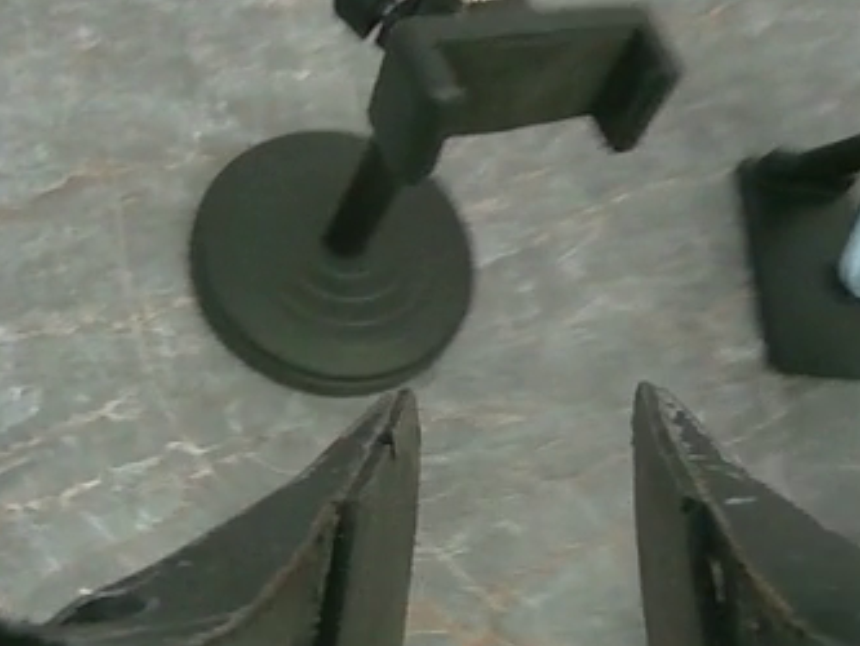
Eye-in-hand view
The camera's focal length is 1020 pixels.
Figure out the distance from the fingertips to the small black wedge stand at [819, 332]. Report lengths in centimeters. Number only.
35.6
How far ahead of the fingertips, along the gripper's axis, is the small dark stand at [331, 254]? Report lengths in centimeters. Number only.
17.7
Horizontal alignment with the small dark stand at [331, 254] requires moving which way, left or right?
left
